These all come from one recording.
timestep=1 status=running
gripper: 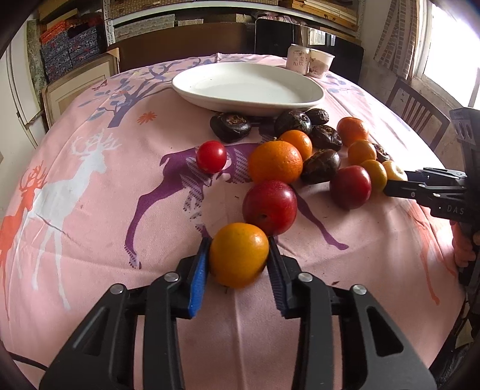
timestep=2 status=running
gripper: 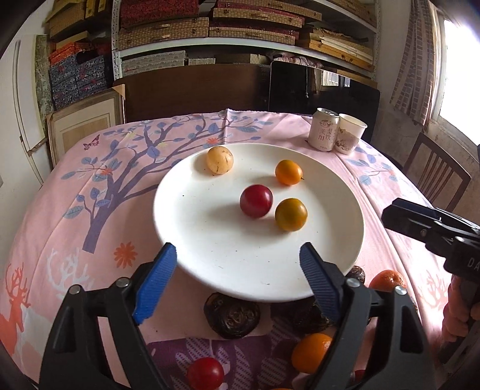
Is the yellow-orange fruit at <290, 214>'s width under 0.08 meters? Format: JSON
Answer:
{"answer": true}
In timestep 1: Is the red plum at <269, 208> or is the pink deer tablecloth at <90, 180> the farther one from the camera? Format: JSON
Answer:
{"answer": "pink deer tablecloth"}
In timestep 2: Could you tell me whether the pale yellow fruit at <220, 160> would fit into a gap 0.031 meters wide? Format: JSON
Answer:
{"answer": false}
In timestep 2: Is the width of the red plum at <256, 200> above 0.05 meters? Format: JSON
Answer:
{"answer": false}
